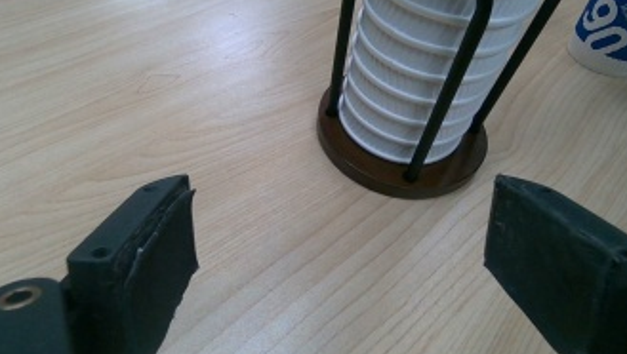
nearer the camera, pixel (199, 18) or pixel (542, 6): pixel (542, 6)
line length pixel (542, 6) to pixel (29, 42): 32.3 cm
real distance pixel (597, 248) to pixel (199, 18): 32.3 cm
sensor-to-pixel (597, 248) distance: 6.8 cm
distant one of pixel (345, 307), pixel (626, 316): pixel (345, 307)
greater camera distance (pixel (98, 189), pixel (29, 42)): pixel (29, 42)
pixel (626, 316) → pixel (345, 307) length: 13.8 cm
